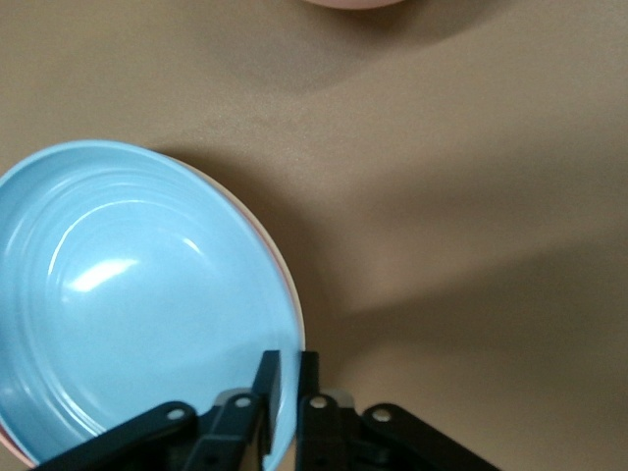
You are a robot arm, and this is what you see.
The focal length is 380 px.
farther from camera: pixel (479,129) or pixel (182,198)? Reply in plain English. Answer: pixel (479,129)
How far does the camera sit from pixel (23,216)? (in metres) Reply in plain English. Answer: The depth is 0.165 metres.
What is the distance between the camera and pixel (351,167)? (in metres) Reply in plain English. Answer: I'd estimate 0.199 metres.
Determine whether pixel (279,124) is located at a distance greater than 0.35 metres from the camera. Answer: no
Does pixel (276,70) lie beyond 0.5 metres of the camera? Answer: no
